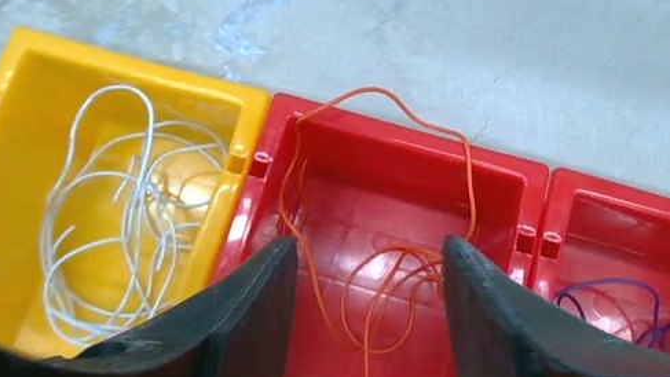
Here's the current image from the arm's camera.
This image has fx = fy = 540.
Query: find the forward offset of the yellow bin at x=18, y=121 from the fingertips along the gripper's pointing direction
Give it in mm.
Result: 91 mm along the approach axis.
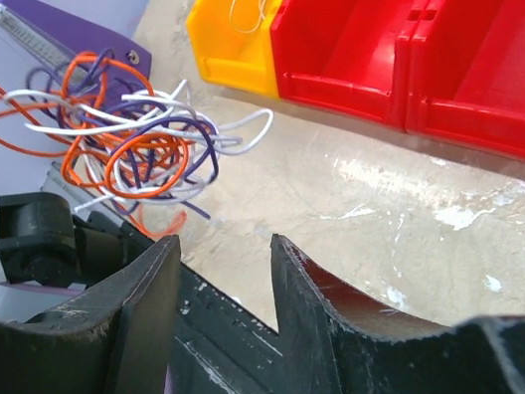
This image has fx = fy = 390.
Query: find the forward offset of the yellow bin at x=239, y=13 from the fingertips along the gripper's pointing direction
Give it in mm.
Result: 344 mm along the approach axis.
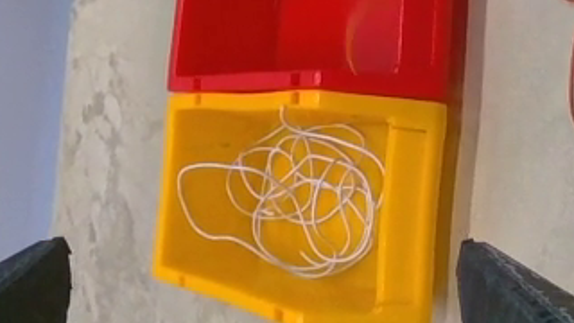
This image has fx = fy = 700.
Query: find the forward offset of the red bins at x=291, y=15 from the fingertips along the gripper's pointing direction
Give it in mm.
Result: 312 mm along the approach axis.
